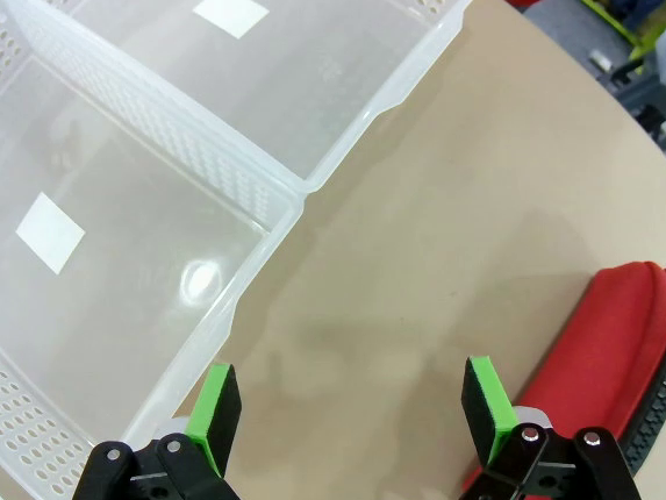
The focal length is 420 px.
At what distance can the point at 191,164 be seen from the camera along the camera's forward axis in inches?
9.69

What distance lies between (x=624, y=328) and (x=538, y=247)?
0.091 m

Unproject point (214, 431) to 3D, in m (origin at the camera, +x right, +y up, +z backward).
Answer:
(-0.034, -0.051, -0.108)

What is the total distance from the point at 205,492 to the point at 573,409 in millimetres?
225

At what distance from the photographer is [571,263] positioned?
287 millimetres

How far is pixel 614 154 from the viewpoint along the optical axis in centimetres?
30.9

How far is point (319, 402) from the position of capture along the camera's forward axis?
25.1 cm

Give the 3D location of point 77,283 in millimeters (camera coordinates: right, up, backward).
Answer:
(-166, -22, -239)

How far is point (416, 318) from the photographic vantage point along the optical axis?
26.6 centimetres

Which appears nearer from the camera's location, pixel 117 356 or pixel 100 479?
pixel 100 479

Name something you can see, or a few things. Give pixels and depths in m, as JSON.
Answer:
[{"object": "red pouch", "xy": [606, 340], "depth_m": 0.225}]

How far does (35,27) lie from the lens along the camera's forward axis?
0.699 ft

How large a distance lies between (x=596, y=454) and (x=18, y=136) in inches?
14.49

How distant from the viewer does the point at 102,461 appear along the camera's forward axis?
0.085 meters

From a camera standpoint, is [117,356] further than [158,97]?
Yes

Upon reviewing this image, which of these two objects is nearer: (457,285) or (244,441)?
(244,441)

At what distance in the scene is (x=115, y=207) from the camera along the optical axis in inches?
9.81

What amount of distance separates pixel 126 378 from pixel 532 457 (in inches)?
9.29
